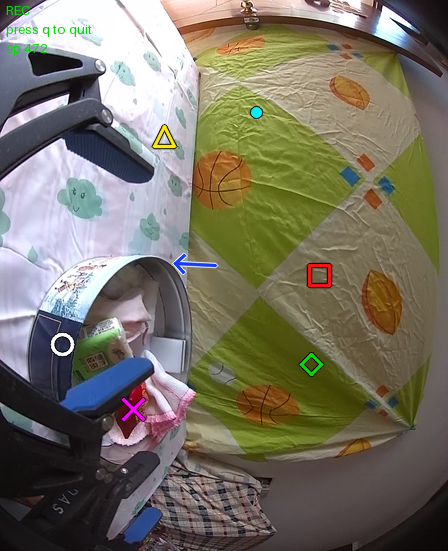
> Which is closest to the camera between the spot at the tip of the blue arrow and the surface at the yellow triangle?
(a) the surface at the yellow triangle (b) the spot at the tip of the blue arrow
a
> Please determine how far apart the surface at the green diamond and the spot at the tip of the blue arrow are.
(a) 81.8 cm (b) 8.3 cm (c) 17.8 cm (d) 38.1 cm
d
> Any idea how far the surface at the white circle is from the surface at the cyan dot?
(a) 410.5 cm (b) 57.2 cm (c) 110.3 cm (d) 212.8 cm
b
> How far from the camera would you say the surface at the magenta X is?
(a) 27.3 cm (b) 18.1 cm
b
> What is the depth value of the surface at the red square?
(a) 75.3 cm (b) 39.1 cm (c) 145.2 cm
b
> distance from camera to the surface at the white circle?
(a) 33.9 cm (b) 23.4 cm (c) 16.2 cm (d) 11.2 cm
d
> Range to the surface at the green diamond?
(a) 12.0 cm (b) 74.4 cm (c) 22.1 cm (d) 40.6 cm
d
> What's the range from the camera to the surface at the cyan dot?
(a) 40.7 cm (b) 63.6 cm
a
